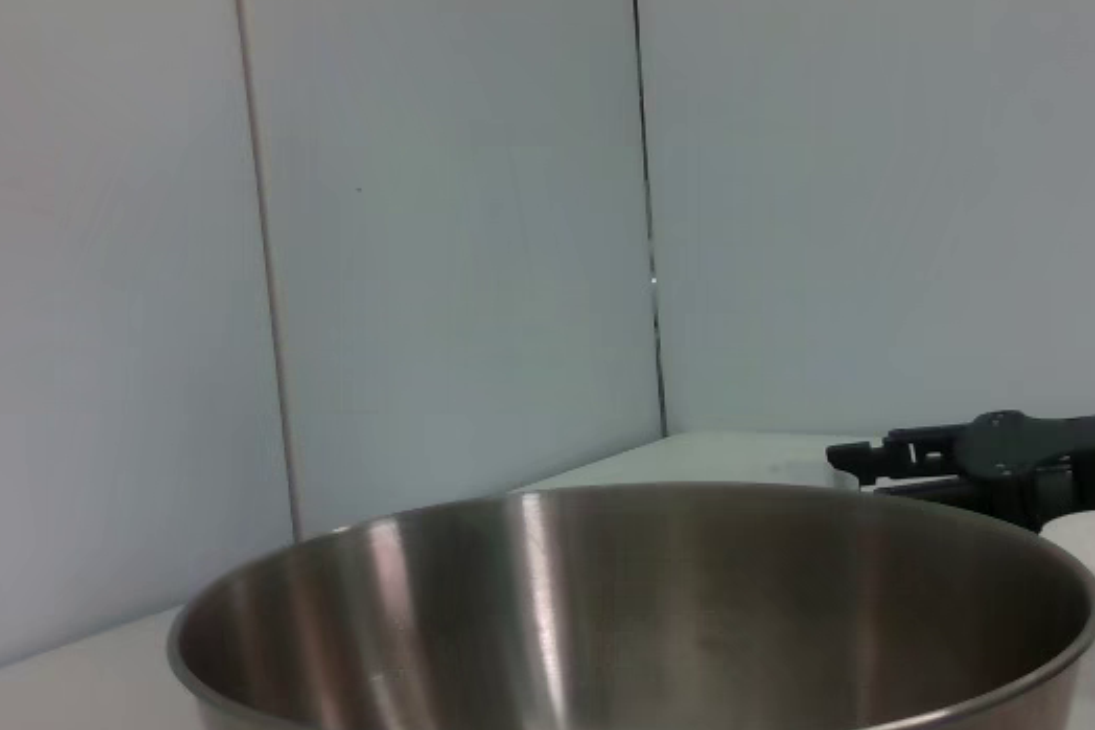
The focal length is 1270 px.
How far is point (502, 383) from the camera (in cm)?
84.1
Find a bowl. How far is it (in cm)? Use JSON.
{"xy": [642, 697], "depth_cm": 41.0}
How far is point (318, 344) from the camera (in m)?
0.718
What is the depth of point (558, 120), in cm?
87.2
